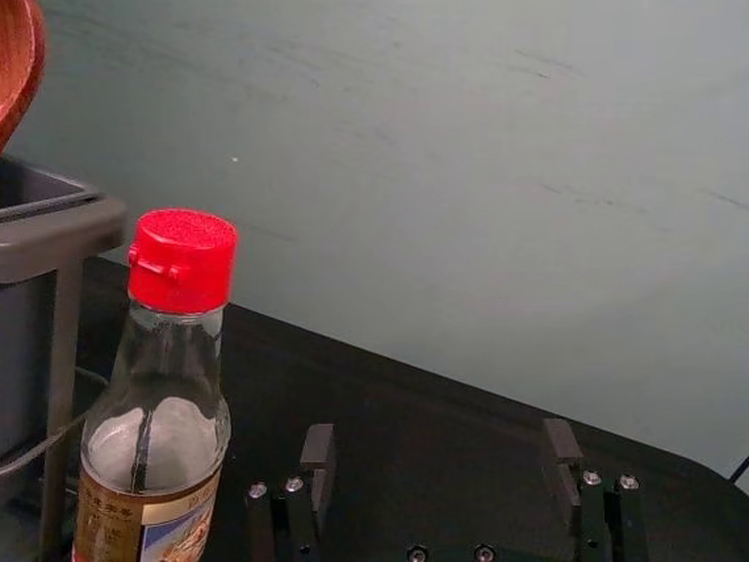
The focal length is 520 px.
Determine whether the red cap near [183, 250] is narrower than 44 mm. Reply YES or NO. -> YES
